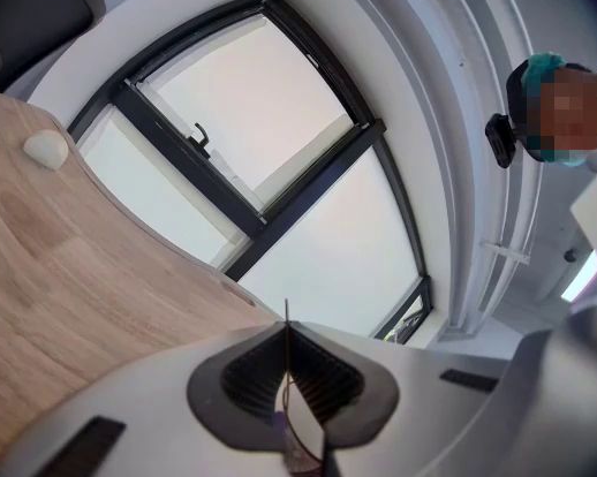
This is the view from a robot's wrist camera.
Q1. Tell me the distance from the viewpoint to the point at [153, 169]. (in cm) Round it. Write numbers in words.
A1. Fifty centimetres

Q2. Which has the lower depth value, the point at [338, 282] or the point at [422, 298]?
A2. The point at [338, 282]

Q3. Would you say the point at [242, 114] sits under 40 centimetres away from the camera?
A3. No

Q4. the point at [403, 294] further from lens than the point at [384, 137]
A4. Yes

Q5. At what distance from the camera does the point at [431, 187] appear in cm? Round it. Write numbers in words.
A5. Eighty-eight centimetres

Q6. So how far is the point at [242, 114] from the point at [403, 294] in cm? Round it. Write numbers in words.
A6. One hundred ninety-eight centimetres

